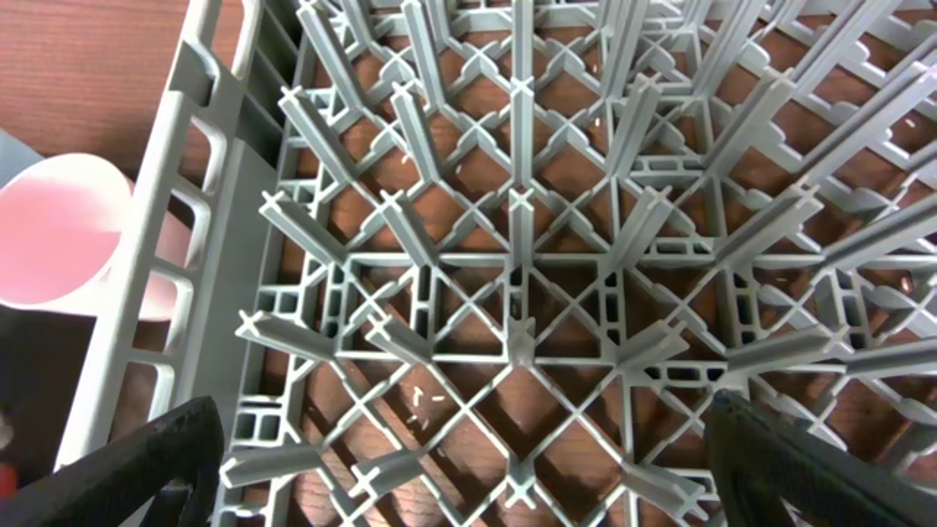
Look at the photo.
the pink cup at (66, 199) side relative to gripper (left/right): left
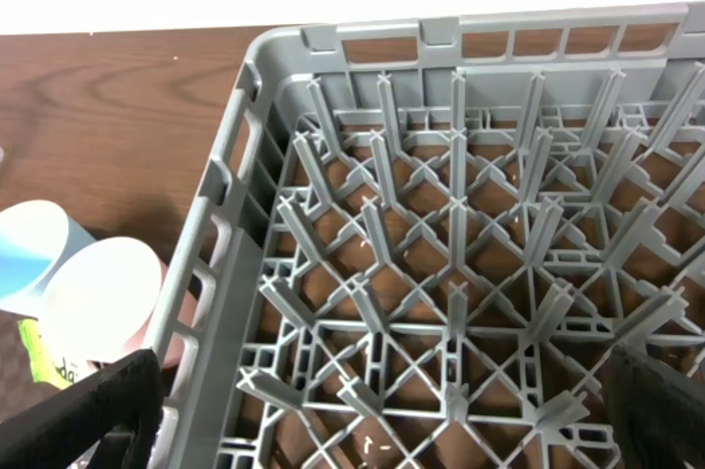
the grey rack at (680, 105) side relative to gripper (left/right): right
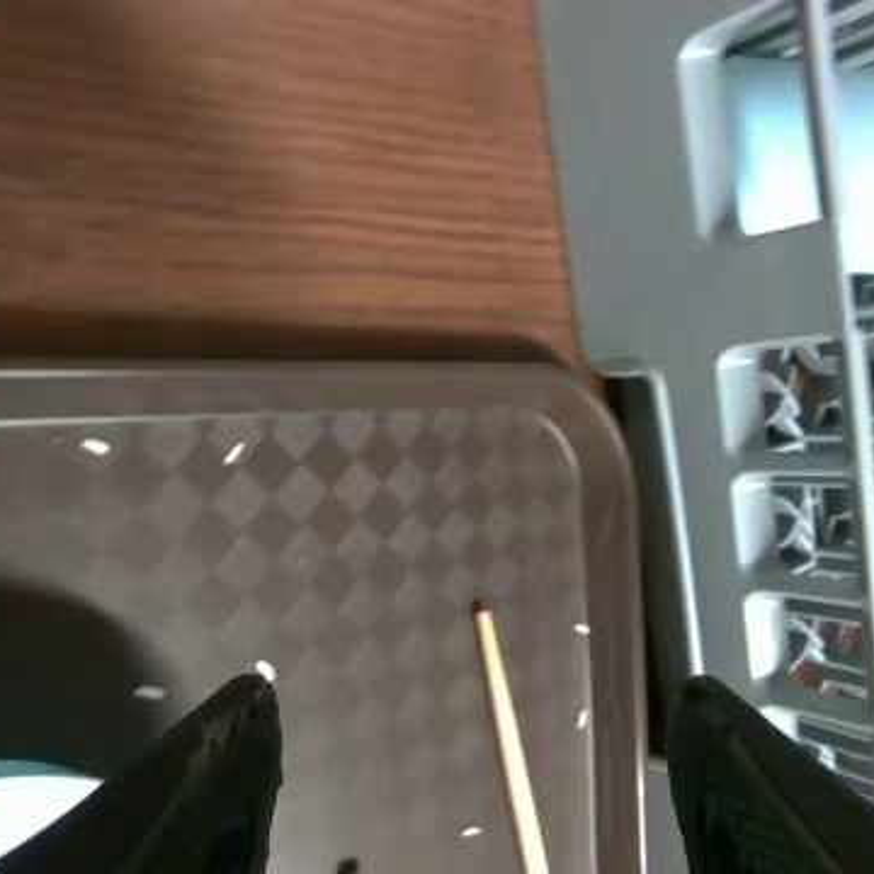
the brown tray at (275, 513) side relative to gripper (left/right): left
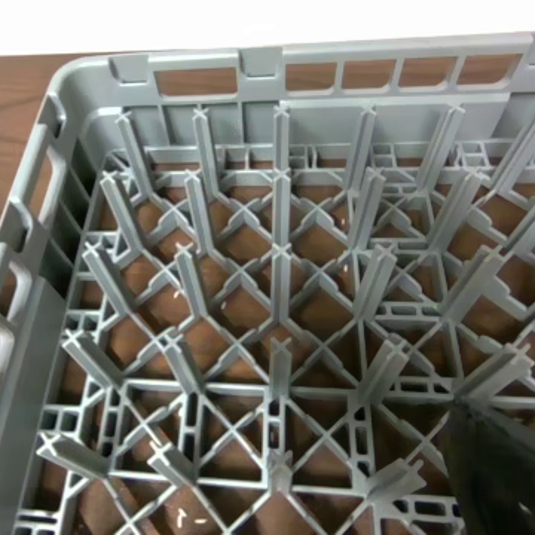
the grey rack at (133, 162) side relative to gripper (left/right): left
